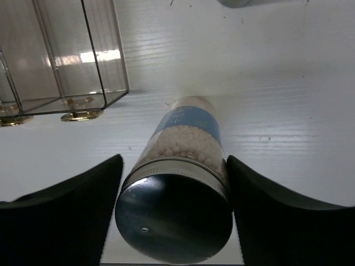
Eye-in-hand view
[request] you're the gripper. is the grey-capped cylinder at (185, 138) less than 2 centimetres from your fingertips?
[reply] no
